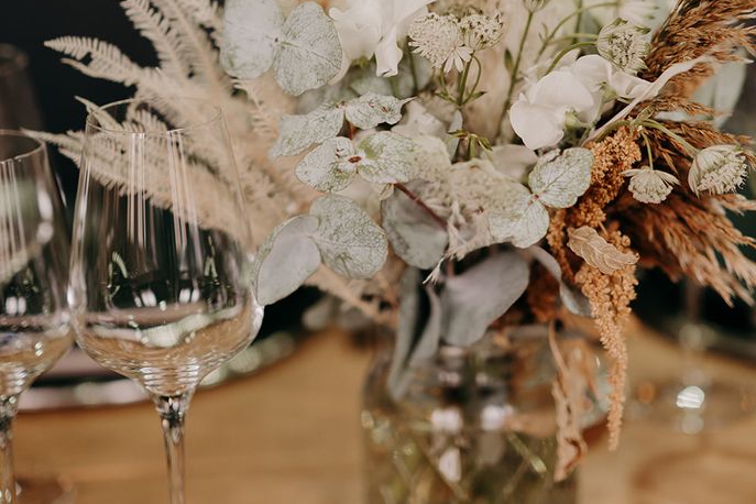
1. Please report the distance between the lens and the tan dried frond @ (611, 322). [millimetres]
Around 737 millimetres
2. From the camera, how far is the clear wine glass @ (160, 253)? [millimetres]
Around 756 millimetres
3. please estimate depth for the dried floral bouquet
[millimetres]
Around 755 millimetres
4. Depth check: is the spot at pixel (448, 372) in front of the white sweet pea flower @ (570, 99) from the camera's point of view?
Nope
5. please estimate depth for the spot at pixel (379, 13)
[millimetres]
Around 760 millimetres
6. Estimate depth: the spot at pixel (462, 219). [millimetres]
Around 764 millimetres
